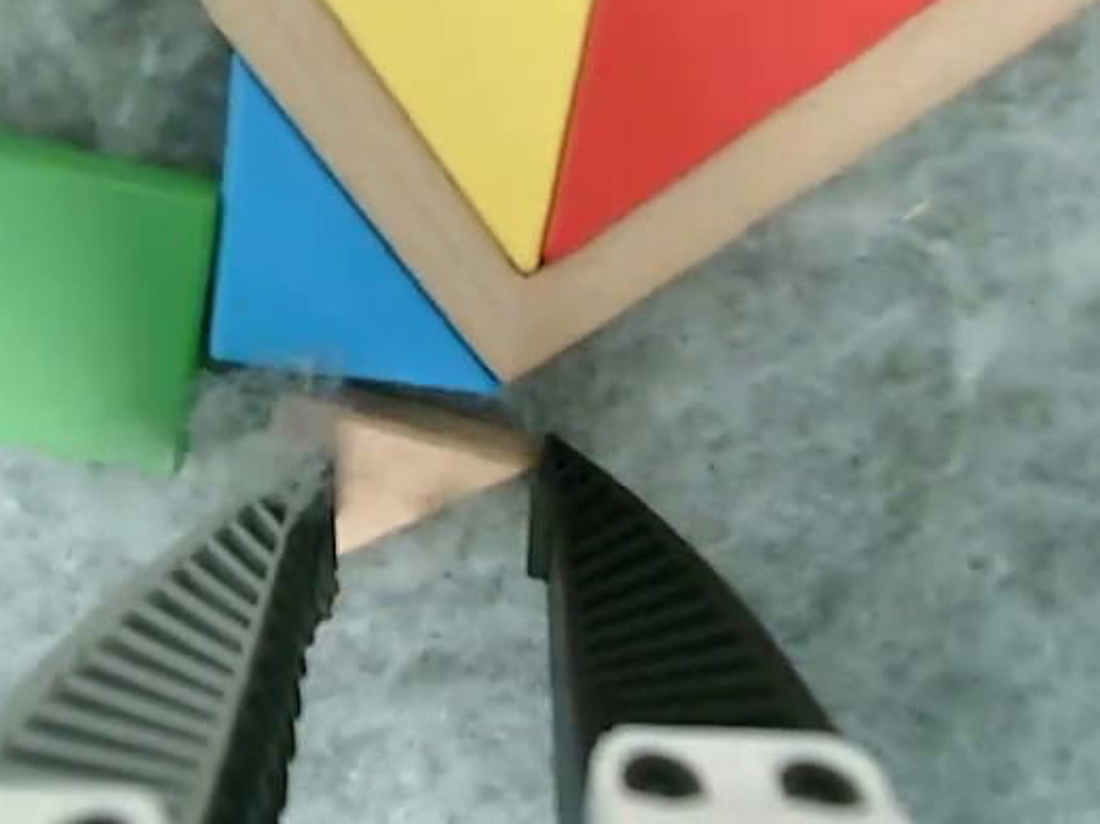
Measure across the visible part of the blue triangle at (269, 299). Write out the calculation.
Actual size ≈ 2.2 cm
Endpoints: (208, 349), (368, 221)
Size in pixels = √((368 - 208)² + (349 - 221)²) = 205 px
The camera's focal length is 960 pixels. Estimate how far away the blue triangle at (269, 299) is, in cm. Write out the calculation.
Distance = focal length · actual size / size in pixels = 960 · 2.2 / 205 = 10.3 cm
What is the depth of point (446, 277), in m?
0.100
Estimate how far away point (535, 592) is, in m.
0.125
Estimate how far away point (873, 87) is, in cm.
9.2
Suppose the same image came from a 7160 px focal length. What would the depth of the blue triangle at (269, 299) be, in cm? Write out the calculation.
Distance = focal length · actual size / size in pixels = 7160 · 2.2 / 205 = 76.8 cm
